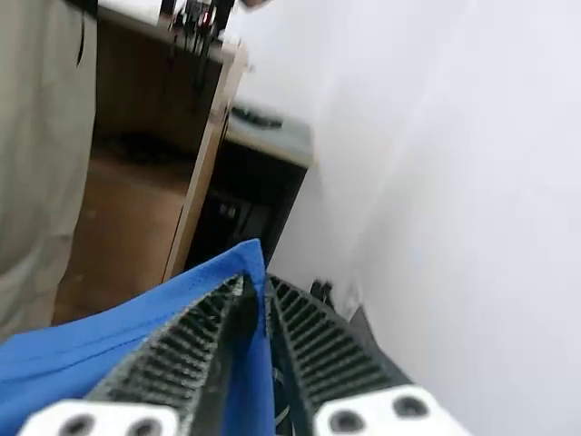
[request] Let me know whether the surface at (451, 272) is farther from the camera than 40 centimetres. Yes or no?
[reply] yes
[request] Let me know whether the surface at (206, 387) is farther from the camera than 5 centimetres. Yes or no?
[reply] yes
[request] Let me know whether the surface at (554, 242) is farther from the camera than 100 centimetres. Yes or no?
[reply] no
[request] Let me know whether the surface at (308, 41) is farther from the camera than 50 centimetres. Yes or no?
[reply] yes
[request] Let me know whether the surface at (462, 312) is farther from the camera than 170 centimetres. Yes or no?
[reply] no
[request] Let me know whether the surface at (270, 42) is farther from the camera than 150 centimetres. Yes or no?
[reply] no
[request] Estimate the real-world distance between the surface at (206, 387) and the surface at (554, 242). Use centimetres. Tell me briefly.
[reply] Looks like 64.0 centimetres.
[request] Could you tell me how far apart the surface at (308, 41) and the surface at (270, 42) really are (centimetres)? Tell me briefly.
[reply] Roughly 10.6 centimetres.
